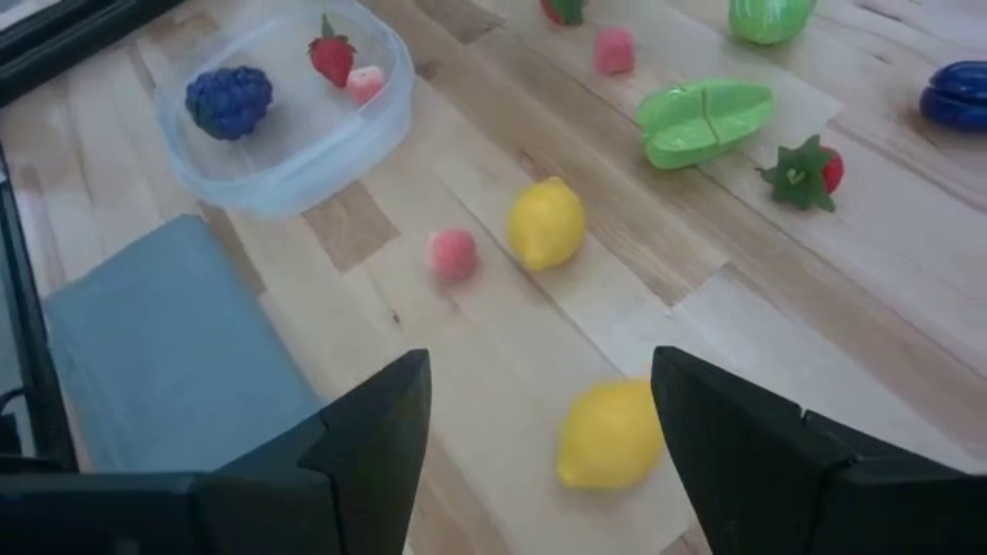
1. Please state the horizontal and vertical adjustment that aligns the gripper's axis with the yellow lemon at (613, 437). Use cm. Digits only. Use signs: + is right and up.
[+3.8, -8.0]
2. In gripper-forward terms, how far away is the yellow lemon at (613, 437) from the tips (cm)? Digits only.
7.8
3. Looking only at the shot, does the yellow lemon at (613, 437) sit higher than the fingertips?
no
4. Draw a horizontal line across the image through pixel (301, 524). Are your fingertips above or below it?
above
